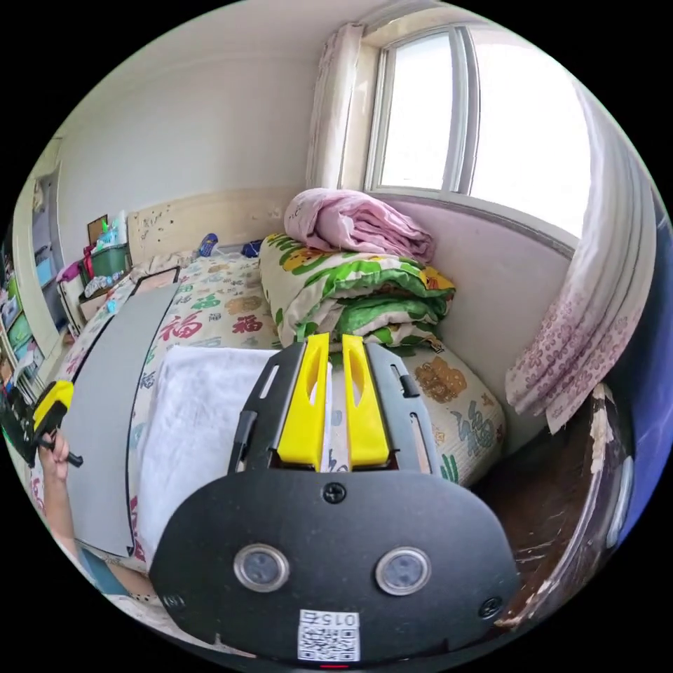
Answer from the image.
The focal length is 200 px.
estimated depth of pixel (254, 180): 1653 millimetres.
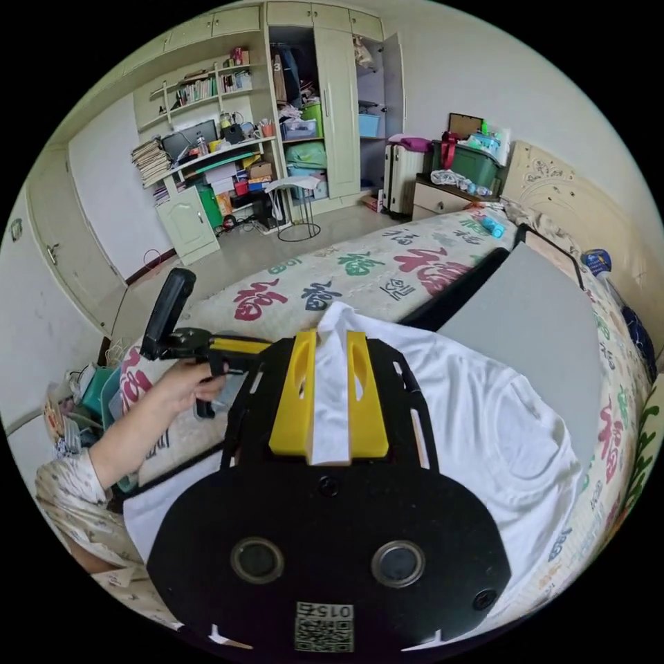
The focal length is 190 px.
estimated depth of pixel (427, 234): 595 millimetres.
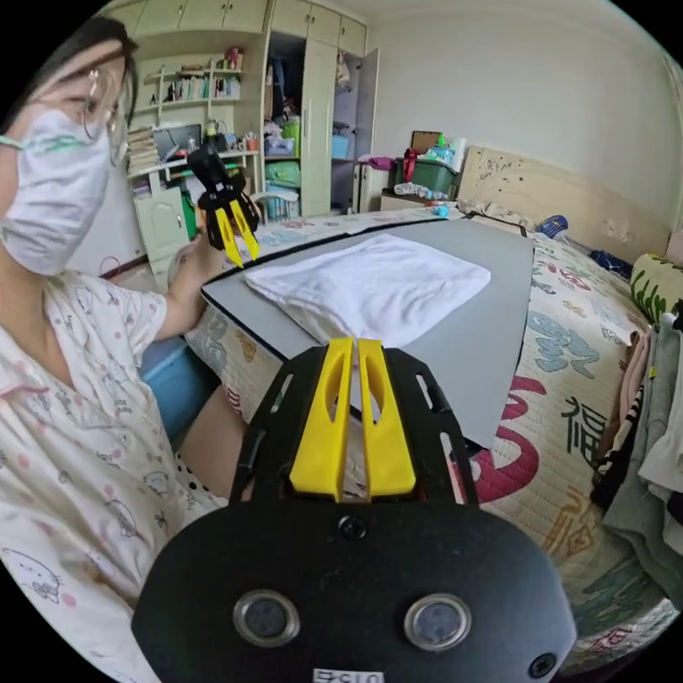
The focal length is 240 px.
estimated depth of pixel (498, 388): 222 millimetres.
